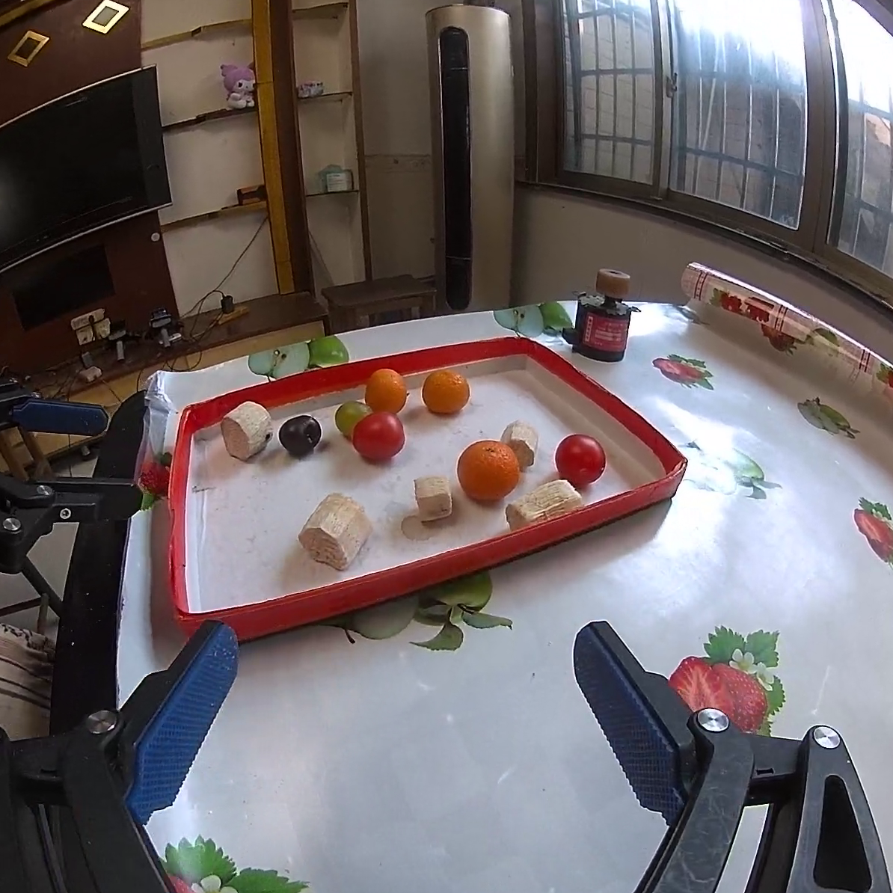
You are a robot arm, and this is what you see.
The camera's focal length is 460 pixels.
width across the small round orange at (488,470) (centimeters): 3.6
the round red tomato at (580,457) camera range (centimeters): 26.3
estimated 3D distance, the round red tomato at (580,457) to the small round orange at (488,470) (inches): 2.4
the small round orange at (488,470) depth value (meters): 0.253
